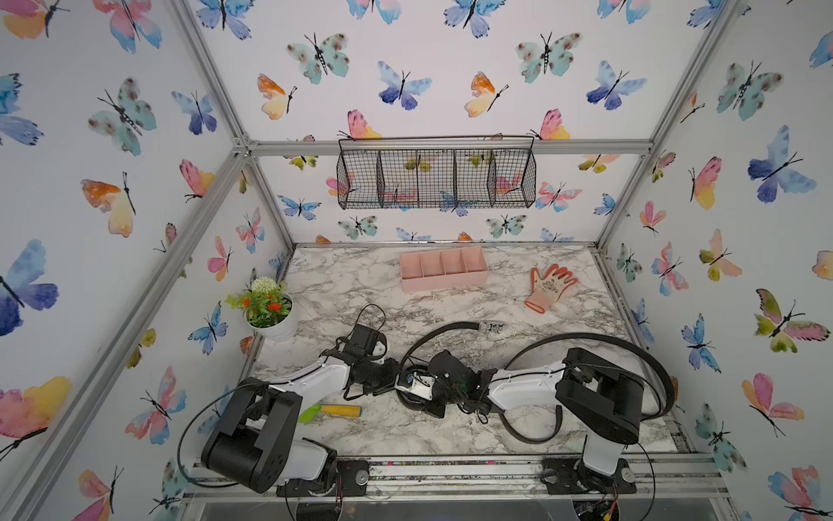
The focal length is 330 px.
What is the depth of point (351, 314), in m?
1.039
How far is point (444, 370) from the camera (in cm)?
67.4
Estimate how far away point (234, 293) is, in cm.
91.4
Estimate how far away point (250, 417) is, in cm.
48.5
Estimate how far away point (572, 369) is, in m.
0.523
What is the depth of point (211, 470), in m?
0.428
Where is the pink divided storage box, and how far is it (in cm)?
(448, 267), 116.5 cm
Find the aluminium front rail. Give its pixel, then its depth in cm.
(385, 472), 76.5 cm
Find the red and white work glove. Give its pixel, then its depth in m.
(546, 290), 1.089 m
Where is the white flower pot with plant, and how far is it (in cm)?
(267, 304), 87.1 cm
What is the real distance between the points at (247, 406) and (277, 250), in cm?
85.9
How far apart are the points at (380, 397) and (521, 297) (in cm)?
54.8
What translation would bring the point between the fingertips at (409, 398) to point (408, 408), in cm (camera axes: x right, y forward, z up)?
-0.2, 0.0, -2.7
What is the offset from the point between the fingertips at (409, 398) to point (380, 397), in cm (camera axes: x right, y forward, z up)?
-7.8, 1.9, -0.6
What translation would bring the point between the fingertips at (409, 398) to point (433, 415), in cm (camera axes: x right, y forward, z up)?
6.1, -7.8, -1.2
